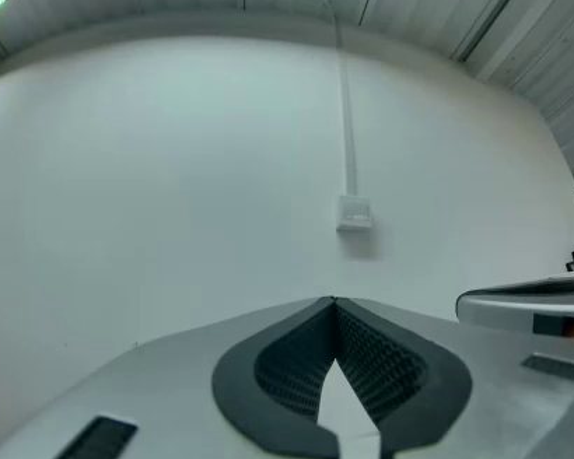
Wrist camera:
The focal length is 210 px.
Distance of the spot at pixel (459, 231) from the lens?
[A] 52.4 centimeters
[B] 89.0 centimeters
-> [A] 52.4 centimeters
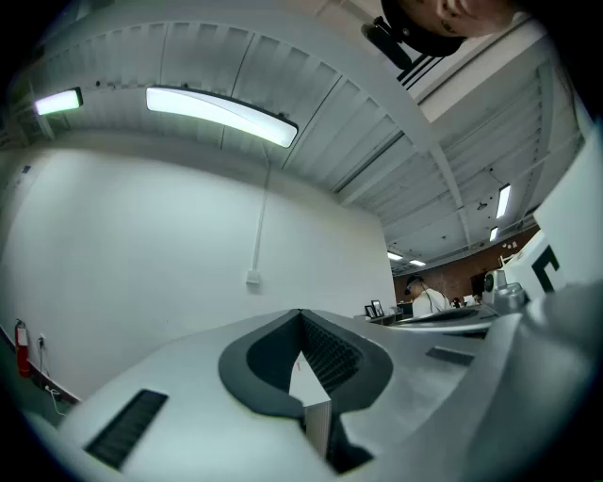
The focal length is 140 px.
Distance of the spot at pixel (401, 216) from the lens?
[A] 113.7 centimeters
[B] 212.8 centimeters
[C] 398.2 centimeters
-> [B] 212.8 centimeters
